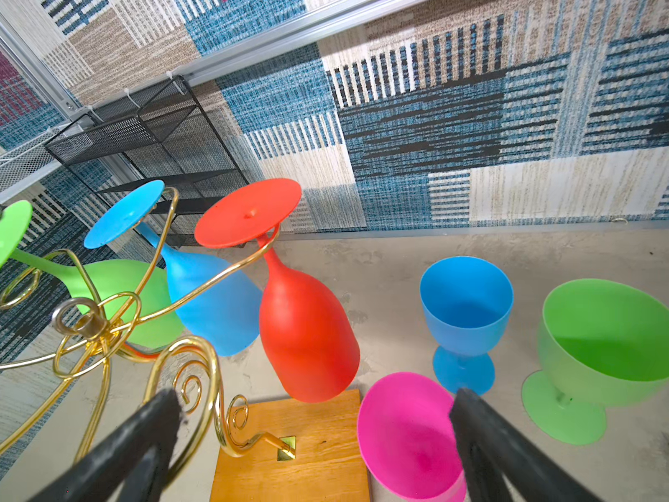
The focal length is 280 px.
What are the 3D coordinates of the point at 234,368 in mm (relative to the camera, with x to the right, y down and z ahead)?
(-183, 200, 507)

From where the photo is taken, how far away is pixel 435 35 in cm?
39.3

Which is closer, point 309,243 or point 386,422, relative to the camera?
point 386,422

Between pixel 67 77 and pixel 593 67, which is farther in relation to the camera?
pixel 67 77

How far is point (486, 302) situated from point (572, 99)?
0.999 feet

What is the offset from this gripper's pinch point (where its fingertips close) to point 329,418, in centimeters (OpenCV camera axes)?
(-0.1, 16.3, 29.3)

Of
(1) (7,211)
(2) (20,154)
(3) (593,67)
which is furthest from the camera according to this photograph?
(2) (20,154)

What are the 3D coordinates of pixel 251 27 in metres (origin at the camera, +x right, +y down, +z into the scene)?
(-0.133, -0.330, 0.434)

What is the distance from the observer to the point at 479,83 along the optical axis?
42.2 cm

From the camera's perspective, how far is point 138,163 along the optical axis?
2.348 feet

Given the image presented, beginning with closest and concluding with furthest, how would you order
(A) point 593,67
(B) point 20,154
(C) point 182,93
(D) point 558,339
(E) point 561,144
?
(D) point 558,339 < (A) point 593,67 < (E) point 561,144 < (C) point 182,93 < (B) point 20,154

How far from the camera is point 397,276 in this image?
536mm

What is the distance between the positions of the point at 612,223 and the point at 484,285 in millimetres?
346

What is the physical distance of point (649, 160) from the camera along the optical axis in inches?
17.08

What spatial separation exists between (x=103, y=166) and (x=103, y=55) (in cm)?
29.4

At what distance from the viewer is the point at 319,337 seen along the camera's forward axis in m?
0.224

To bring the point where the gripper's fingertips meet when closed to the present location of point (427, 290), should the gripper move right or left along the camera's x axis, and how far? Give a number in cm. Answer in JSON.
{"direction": "right", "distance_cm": 11.0}

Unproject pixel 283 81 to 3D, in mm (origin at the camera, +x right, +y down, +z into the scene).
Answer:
(-91, -277, 487)

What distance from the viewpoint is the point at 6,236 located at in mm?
193

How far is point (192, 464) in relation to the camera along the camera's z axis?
1.365 feet

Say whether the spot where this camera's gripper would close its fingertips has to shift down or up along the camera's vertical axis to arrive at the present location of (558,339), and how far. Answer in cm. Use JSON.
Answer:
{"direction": "down", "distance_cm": 3.5}

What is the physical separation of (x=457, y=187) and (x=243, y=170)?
46.2 cm

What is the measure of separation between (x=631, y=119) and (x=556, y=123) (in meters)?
0.080

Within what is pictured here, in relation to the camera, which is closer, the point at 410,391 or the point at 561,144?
the point at 410,391

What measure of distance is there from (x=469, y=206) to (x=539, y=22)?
0.273 m

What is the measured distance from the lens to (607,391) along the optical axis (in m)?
0.223

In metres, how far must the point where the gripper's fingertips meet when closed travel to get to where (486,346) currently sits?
0.248
